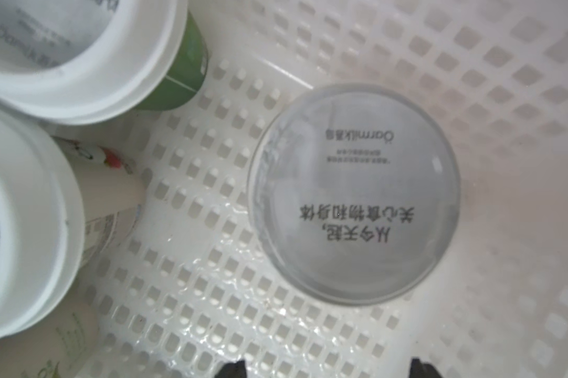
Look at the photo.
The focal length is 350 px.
**check: width of the seventh cup at (x=354, y=201) < 9cm? (yes/no)**
Yes.

**Depth to the seventh cup at (x=354, y=201), please. (Unit: cm) Leave out the unit.**
11.6

